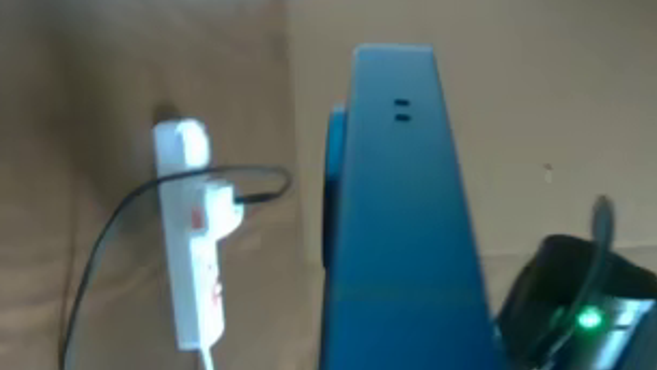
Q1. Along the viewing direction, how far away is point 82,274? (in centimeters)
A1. Point 82,274 sits about 51.2 centimeters away.

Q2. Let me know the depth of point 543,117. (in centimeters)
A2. 94.8 centimeters or so.

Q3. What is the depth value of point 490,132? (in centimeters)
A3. I'd say 97.0 centimeters.

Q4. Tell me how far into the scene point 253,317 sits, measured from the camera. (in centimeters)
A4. Roughly 83.3 centimeters from the viewpoint.

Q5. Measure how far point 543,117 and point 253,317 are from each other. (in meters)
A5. They're about 0.473 meters apart.

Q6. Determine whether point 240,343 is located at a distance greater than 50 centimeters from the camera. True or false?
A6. true

